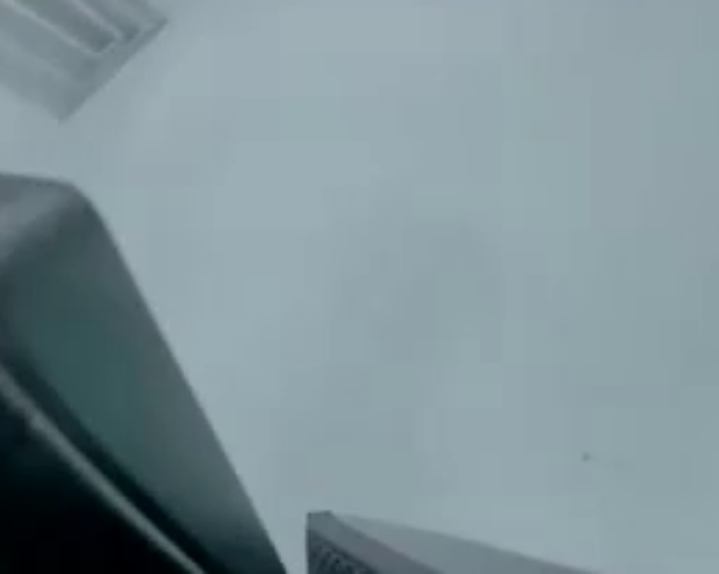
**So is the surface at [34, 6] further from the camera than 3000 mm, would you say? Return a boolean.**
False

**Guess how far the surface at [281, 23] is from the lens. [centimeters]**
106.8 cm.

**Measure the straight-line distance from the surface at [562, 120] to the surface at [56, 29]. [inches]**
69.1 in.

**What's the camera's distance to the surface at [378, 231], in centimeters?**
79.7 cm.

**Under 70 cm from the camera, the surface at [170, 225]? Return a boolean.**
False

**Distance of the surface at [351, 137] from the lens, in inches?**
34.7 in.

